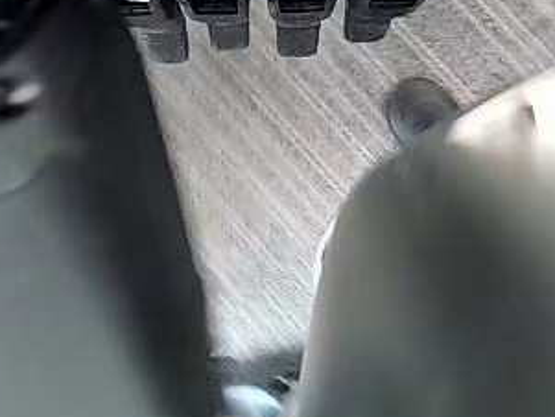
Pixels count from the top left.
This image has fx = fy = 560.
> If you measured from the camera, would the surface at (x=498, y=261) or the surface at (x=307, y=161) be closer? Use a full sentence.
Comparing the surface at (x=498, y=261) with the surface at (x=307, y=161), the nearer to the camera is the surface at (x=498, y=261).
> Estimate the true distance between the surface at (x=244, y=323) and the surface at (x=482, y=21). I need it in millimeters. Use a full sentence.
As the crow flies, the surface at (x=244, y=323) to the surface at (x=482, y=21) is 442 millimeters.
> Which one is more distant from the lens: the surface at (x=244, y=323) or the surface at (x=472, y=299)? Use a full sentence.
When the surface at (x=244, y=323) and the surface at (x=472, y=299) are compared by camera distance, the farther is the surface at (x=244, y=323).
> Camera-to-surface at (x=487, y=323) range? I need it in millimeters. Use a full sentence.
Judging by eye, the surface at (x=487, y=323) is 83 millimeters from the camera.
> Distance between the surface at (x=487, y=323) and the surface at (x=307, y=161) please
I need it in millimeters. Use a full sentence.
The estimated distance from the surface at (x=307, y=161) to the surface at (x=487, y=323) is 576 millimeters.
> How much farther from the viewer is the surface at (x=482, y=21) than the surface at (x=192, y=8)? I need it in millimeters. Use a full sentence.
From the camera, the surface at (x=482, y=21) is more distant than the surface at (x=192, y=8) by 486 millimeters.
